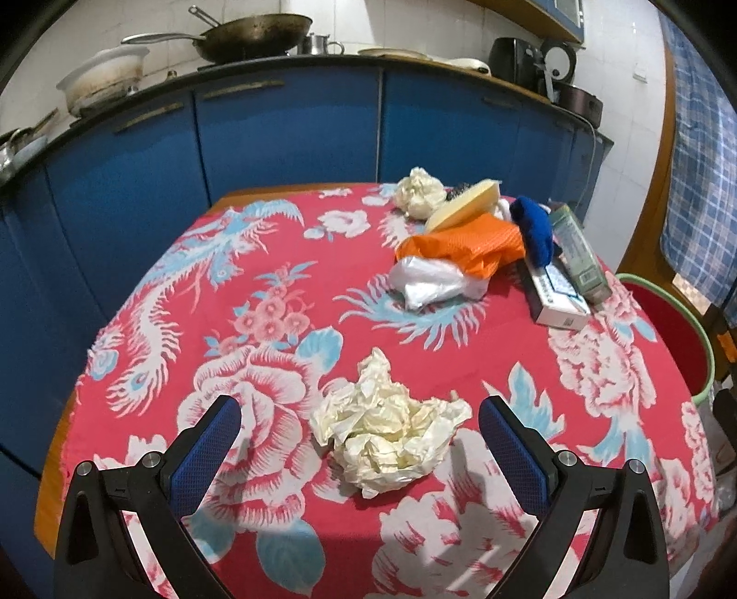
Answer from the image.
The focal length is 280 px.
which of the surface at (142, 328) and the surface at (280, 493) does the camera see from farther away
the surface at (142, 328)
which of the surface at (235, 157) and the surface at (503, 132) does the camera see from farther away
the surface at (503, 132)
which of the surface at (515, 314) and the surface at (509, 401) does the camera see from farther away
the surface at (515, 314)
Tell me the distance from the viewpoint to the surface at (364, 461). Use meters.
0.10m
The surface at (280, 493) and the surface at (509, 401): distance in meters?
0.14m
What's the as-the-crow-flies distance from the surface at (142, 328) to the surface at (503, 132) in meters?
0.92m
Next, the distance between the surface at (235, 157) and the surface at (515, 314). Use meters.
0.55m
